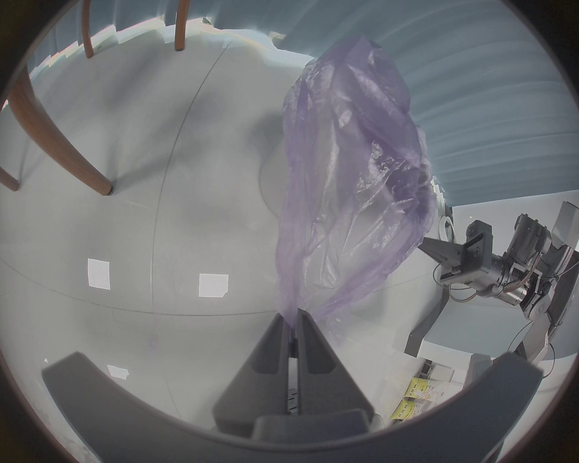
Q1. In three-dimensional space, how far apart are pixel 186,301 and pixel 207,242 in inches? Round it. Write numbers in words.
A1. five inches

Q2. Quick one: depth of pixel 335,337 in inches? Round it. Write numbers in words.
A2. sixteen inches

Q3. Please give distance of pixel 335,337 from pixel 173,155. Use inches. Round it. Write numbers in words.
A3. twenty-four inches

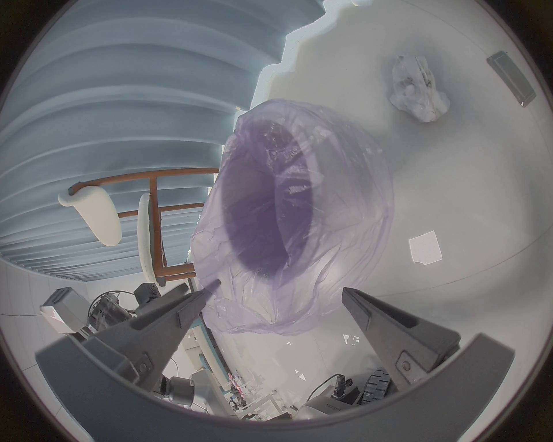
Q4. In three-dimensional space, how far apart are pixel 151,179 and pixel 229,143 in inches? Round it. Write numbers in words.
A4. nineteen inches

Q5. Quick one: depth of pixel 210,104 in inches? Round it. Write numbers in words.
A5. eighteen inches

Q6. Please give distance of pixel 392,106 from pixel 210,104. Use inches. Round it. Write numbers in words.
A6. twenty-four inches

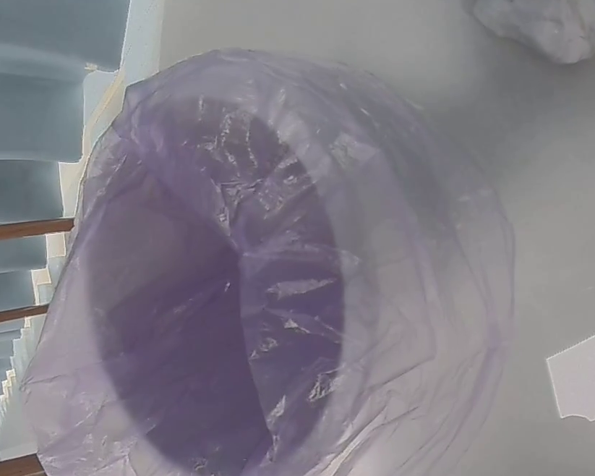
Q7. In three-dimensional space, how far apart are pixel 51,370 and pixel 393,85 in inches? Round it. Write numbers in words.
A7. fifteen inches

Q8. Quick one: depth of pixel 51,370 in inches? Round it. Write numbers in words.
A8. eight inches

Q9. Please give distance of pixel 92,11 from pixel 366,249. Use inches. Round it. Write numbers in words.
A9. twenty-three inches

